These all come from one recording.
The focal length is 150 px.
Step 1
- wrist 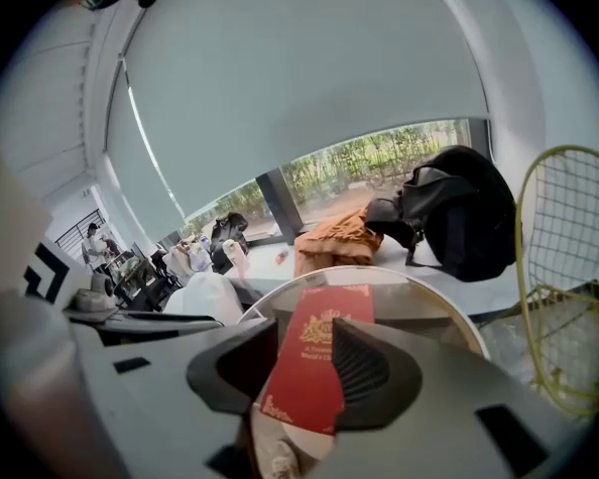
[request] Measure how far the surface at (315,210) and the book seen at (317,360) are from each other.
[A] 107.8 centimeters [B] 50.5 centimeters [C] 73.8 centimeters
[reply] C
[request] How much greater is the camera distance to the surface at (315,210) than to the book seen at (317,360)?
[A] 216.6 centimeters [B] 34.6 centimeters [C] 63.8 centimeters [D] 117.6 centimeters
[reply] C
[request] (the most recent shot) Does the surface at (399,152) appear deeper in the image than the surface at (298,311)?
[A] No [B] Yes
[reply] B
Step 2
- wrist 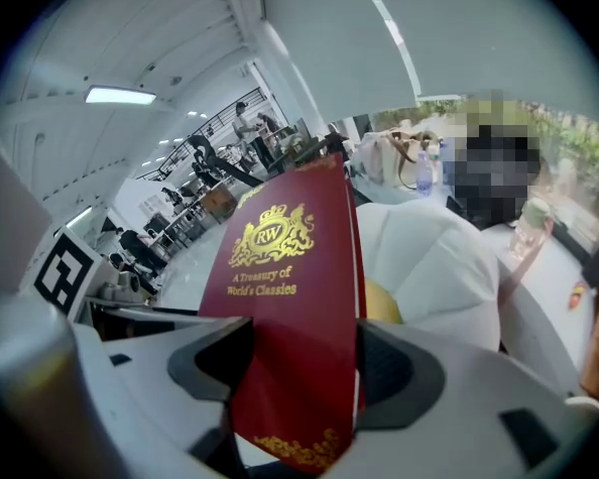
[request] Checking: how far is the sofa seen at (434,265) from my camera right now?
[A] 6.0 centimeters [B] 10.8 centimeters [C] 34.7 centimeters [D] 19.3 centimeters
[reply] C
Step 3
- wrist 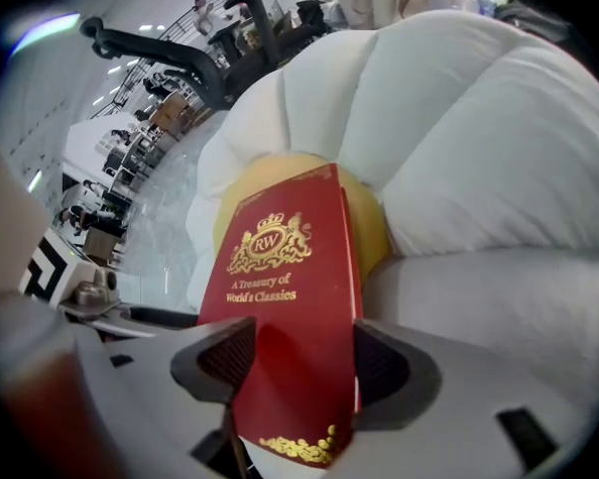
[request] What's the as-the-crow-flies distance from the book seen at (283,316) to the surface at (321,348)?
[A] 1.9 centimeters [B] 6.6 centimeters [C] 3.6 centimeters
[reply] C
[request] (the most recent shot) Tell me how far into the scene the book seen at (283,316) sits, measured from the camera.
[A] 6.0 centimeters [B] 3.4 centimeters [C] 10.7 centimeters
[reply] C
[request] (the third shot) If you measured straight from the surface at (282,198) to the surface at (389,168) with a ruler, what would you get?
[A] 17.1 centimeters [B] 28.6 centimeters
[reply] A
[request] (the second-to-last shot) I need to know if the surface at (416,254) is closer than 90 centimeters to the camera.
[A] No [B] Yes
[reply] B
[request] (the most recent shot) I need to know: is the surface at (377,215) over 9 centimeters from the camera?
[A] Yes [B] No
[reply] A
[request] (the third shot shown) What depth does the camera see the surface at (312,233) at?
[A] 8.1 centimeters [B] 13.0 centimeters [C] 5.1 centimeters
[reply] B
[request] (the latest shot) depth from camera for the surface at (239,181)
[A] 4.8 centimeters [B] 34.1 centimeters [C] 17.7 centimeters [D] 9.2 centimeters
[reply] B
